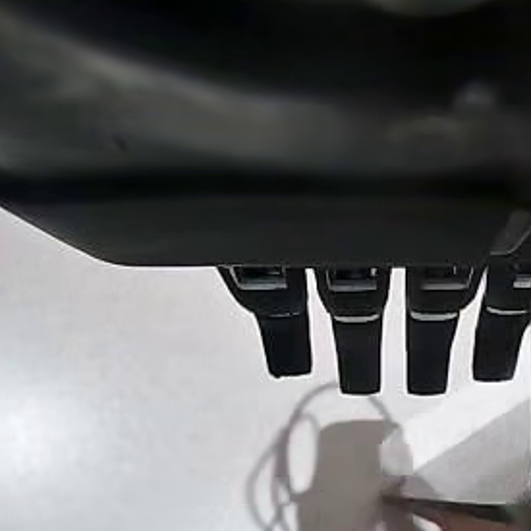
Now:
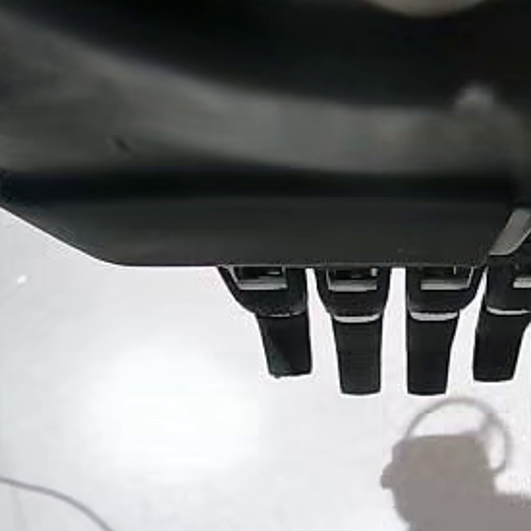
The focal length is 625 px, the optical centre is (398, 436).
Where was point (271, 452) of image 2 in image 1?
[110, 439]
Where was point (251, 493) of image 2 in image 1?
[99, 480]
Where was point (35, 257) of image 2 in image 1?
out of view
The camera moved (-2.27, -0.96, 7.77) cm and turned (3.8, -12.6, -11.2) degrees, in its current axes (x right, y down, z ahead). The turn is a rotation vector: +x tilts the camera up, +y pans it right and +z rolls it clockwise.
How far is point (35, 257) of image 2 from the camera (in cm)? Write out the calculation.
Match in image 1: out of view, so can't triangulate
Depth by eye ≈ 59.0 cm
